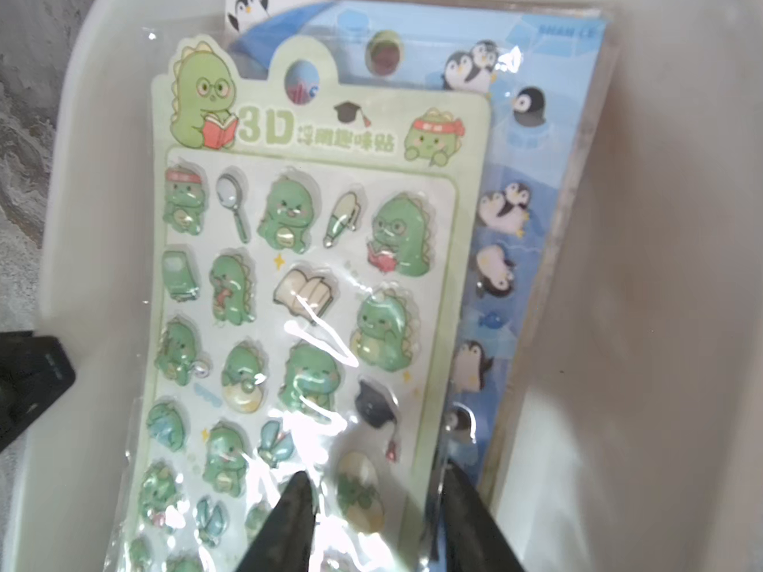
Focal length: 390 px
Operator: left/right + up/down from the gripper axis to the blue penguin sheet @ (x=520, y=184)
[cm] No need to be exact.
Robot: In the tool frame, pointing the fingers straight at the blue penguin sheet @ (x=520, y=184) calls for a shift of 3 cm right and 7 cm up.
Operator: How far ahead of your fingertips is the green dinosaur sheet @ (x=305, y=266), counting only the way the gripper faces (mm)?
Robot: The green dinosaur sheet @ (x=305, y=266) lies ahead of the gripper tips, along the gripper axis, by 26 mm.
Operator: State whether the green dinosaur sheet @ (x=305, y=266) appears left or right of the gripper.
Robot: For alignment with the green dinosaur sheet @ (x=305, y=266), the direction of travel is left.
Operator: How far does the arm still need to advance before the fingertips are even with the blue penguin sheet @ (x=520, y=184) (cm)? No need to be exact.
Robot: The fingertips would draw even with the blue penguin sheet @ (x=520, y=184) after a forward move of 2 cm.
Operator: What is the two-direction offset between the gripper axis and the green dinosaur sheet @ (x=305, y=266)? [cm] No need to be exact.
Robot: Aligning the claw with the green dinosaur sheet @ (x=305, y=266) in the gripper's own frame takes 2 cm left and 5 cm up.
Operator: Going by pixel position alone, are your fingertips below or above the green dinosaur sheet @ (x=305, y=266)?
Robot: In the frame, the fingertips are below the green dinosaur sheet @ (x=305, y=266).
